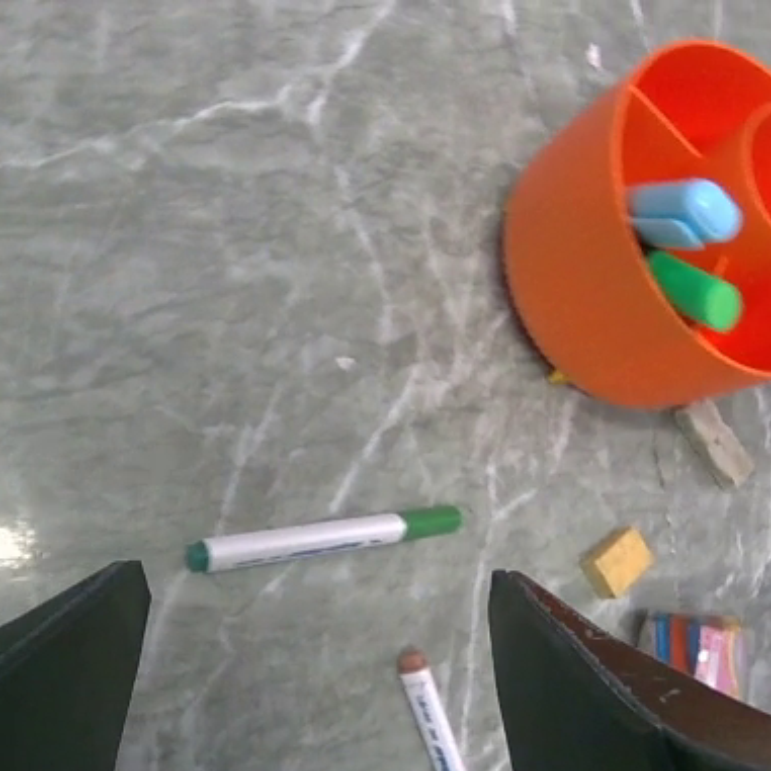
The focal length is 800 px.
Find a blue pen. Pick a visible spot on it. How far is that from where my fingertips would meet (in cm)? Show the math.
Where the fingertips would meet: at (315, 585), depth: about 14.9 cm
Blue pen: at (689, 213), depth: about 27.0 cm
Ahead = object depth - fingertip depth = 27.0 - 14.9 = 12.1 cm
Right of the fingertips: about 12.3 cm
Down from the fingertips: about -11.3 cm
Straight-line distance = sqrt(ahead^2 + right^2 + down^2) = sqrt(12.1^2 + 12.3^2 + (-11.3)^2) = 20.6 cm
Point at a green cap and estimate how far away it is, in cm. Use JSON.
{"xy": [434, 521], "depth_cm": 34.7}
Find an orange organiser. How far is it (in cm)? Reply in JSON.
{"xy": [703, 112], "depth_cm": 37.2}
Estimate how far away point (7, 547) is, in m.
0.282
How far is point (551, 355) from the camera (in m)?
0.372
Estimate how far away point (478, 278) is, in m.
0.388
